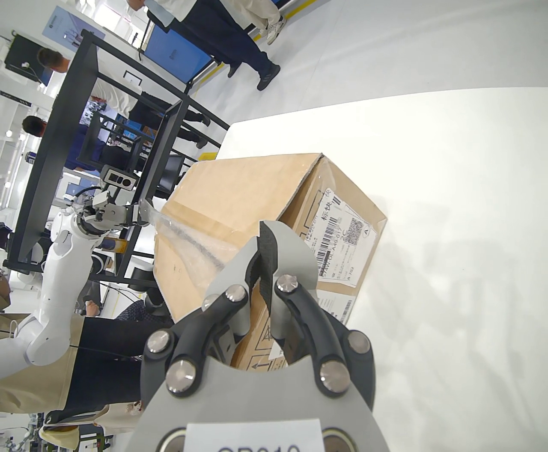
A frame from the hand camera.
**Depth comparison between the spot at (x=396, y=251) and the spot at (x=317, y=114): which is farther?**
Looks like the spot at (x=317, y=114).

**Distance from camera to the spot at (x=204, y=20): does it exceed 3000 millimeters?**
no

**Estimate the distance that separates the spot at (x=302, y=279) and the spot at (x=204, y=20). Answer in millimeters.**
Roughly 1798 millimeters in a straight line.

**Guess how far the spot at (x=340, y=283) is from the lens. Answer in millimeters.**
About 229 millimeters.

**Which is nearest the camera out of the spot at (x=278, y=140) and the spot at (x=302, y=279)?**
The spot at (x=302, y=279), I think.

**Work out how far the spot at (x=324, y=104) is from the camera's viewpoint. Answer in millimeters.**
Maybe 1101 millimeters.

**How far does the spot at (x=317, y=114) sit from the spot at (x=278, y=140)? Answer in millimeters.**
I get 108 millimeters.

